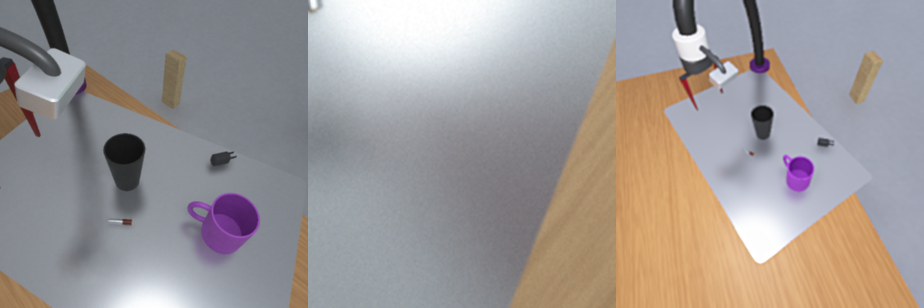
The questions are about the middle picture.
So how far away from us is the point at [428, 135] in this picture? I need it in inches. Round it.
Roughly 12 in.

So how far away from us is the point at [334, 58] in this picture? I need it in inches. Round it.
Roughly 11 in.

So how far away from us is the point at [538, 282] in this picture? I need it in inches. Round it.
Roughly 13 in.

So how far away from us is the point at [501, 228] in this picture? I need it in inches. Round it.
Roughly 13 in.

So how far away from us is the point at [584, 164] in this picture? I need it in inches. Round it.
Roughly 13 in.

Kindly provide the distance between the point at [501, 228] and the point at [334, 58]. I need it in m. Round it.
Roughly 0.13 m in a straight line.

